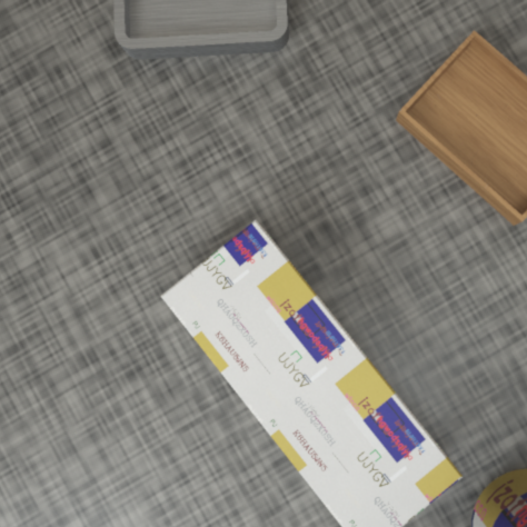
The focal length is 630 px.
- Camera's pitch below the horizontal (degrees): 83
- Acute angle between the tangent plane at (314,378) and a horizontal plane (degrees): 0
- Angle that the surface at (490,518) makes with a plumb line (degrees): 0
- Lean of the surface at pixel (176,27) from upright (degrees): 90
